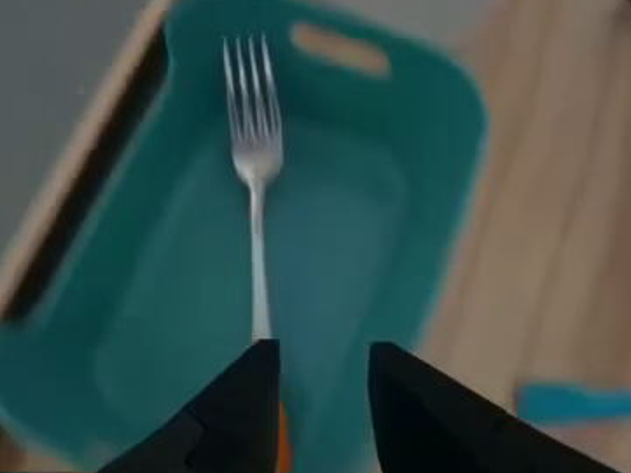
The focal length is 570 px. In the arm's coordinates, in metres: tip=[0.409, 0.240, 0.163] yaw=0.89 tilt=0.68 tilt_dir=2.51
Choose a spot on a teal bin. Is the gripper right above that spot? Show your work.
Teal bin: at (140, 320)
Where the gripper would land: (321, 431)
Error right in the image ≈ -0.086 m
Error up in the image ≈ 0.052 m
Image right, in the arm's axes = (cos(yaw), sin(yaw)) = (cos(0.89), sin(0.89)) = (0.629, 0.777)
Image up, in the arm's axes = (-sin(yaw), cos(yaw)) = (-0.777, 0.629)
Move = error right × image right + error up × image up = -0.086 × (0.629, 0.777) + 0.052 × (-0.777, 0.629) = (-0.094, -0.034) m
New position = tip + move = (0.409, 0.240) + (-0.094, -0.034) = (0.315, 0.206) m
Length of the move = √((-0.094)² + (-0.034)²) = 0.100 m
Lined up (within 0.02 m)? 0.100 ≥ 0.02, so no
